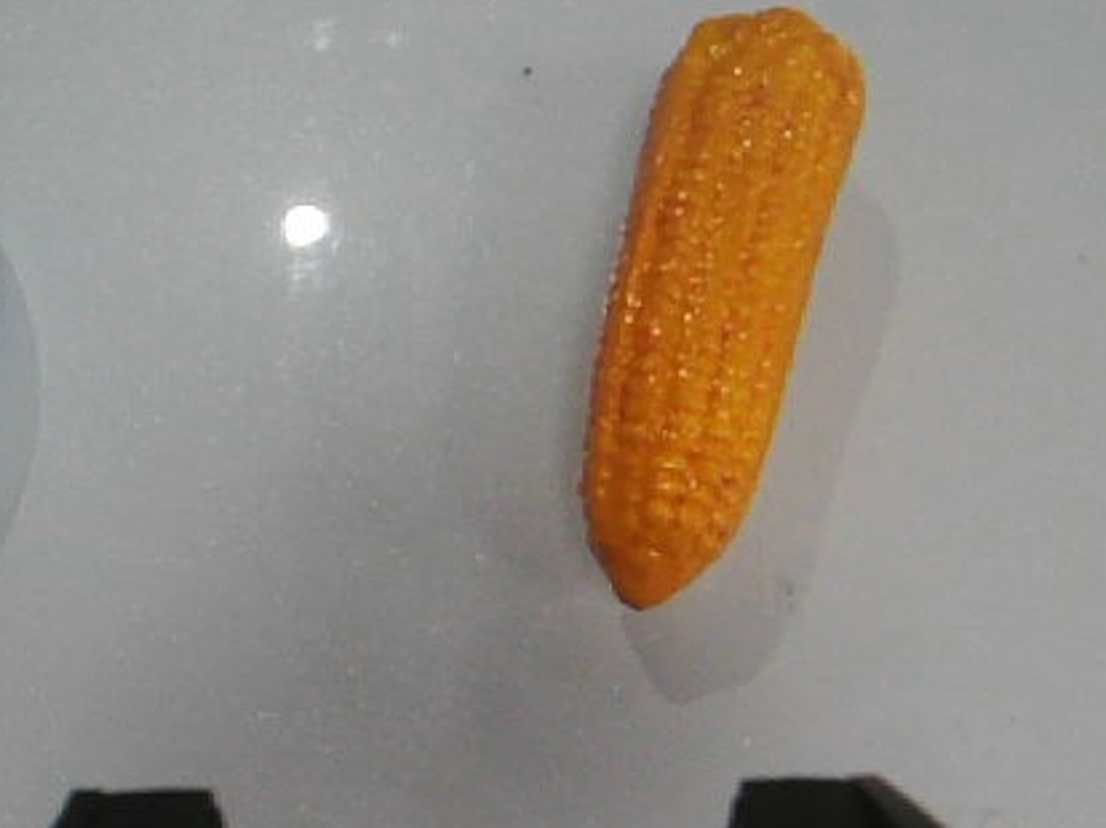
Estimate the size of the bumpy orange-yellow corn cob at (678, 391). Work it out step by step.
Actual size ≈ 13.5 cm
Edge pixels: (620, 598), (787, 9)
Apparent size = sqrt((787 - 620)^2 + (598 - 9)^2) = 612 px
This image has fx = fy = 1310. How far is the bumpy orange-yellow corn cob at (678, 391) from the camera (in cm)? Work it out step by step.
Depth = focal length * actual size / apparent size = 1310 * 13.5 / 612 = 28.9 cm
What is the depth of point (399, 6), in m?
0.354
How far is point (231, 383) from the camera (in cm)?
32.7
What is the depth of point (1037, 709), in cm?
28.2
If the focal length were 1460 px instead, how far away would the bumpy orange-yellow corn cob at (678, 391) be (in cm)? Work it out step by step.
Depth = focal length * actual size / apparent size = 1460 * 13.5 / 612 = 32.2 cm
